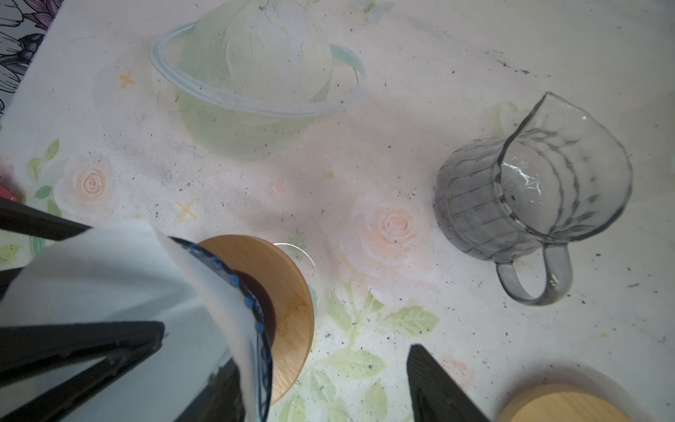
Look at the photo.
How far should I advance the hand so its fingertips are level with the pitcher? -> 0.16 m.
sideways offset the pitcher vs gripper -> 0.21 m right.
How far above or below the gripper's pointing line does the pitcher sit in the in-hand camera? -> 0.01 m up.
